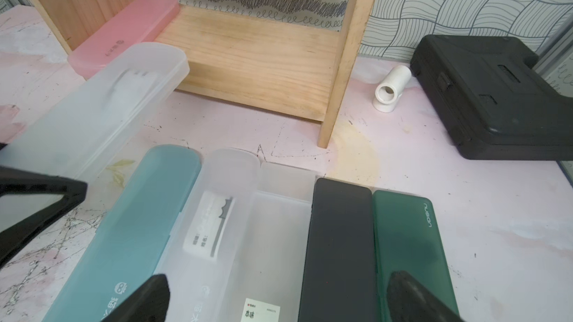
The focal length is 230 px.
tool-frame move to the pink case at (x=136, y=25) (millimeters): left 222, up 88, forward 345
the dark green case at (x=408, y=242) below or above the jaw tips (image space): above
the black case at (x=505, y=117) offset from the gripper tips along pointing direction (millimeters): 240
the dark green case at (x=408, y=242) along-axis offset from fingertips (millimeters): 124
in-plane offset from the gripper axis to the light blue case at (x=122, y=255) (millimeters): left 161, down 111
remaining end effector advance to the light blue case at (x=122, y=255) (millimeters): 110
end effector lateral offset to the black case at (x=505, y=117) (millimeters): right 306
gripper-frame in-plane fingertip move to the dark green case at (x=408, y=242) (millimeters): right 141, down 106
